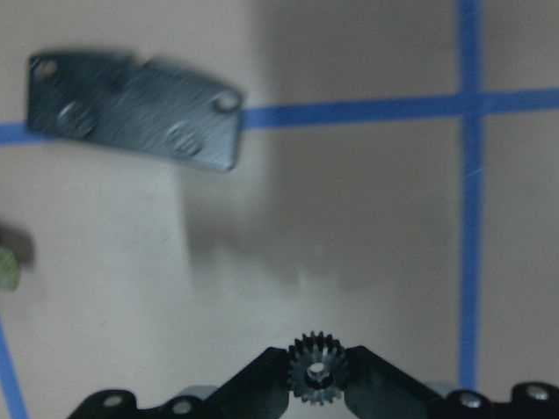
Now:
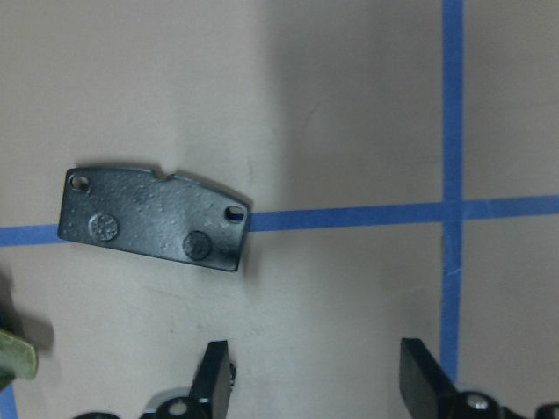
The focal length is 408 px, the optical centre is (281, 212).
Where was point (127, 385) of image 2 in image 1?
[122, 298]
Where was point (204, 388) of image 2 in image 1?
on the gripper
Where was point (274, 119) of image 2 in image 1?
out of view
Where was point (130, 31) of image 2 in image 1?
out of view
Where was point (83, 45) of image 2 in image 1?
out of view
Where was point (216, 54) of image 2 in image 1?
out of view
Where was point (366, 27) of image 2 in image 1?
out of view
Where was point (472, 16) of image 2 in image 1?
out of view
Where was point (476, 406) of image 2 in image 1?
on the gripper
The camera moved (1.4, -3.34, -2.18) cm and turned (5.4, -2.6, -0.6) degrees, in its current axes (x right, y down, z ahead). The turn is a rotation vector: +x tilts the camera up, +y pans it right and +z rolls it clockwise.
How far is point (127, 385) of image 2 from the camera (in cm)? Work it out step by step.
Same point in image 1: (122, 298)
Lens distortion: small
Without the rotation = (122, 298) rotated by (-5.4, 2.6, 0.6) degrees = (138, 336)
Parallax in y = 336 - 385 = -49 px
Pixels from centre = 336 - 212 = 124 px
Depth = (focal length * move down - pixels from centre * move ahead) / parallax = (408 * (-3.34) - 124 * (-2.18)) / (-49) = (-1362.72 - (-270.32)) / (-49) = -1092.4 / (-49) = 22.3 cm
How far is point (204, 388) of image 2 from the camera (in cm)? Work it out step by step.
Same point in image 1: it moves with the camera, so can't triangulate
Estimated depth ≈ 11.9 cm
